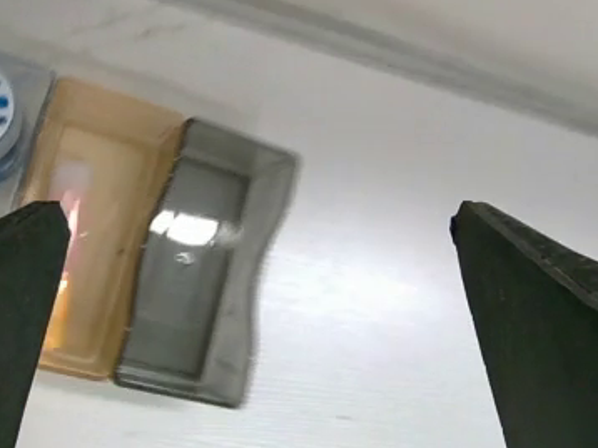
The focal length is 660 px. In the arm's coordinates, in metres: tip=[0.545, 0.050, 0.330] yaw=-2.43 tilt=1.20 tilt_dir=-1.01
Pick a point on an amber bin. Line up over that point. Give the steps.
Amber bin: at (96, 285)
Going straight down, the gripper lands at: (104, 293)
Gap right in the image ~ -0.005 m
Gap up in the image ~ 0.005 m
Image right, in the arm's axes = (cos(yaw), sin(yaw)) = (cos(-2.43), sin(-2.43)) = (-0.757, -0.653)
Image up, in the arm's axes = (-sin(yaw), cos(yaw)) = (0.653, -0.757)
Move = gap right * image right + gap up * image up = -0.005 * (-0.757, -0.653) + 0.005 * (0.653, -0.757) = (0.007, -0.001) m
New position = tip + move = (0.545, 0.050) + (0.007, -0.001) = (0.552, 0.049) m
Length of the move = sqrt(0.007**2 + (-0.001)**2) = 0.007 m
Already lined up (within 0.02 m)? 0.007 < 0.02, so yes
